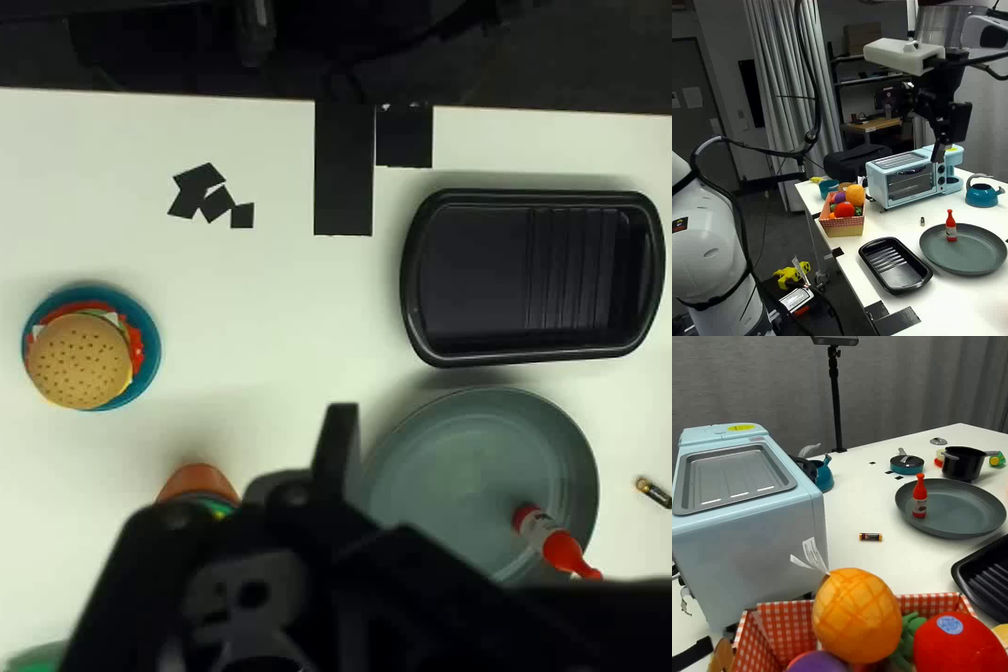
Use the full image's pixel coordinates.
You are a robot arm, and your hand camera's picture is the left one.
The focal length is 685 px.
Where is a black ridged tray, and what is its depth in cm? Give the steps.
Position in the image: (533, 275)
Edge pixels: (532, 190), (532, 362)
Apparent size = 362 − 190 = 172 px
Actual size ≈ 15.1 cm
Depth = focal length × actual size / apparent size = 685 × 15.1 / 172 = 60.1 cm
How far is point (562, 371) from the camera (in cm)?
66.1
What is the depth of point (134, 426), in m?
0.56
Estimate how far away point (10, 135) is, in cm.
49.3
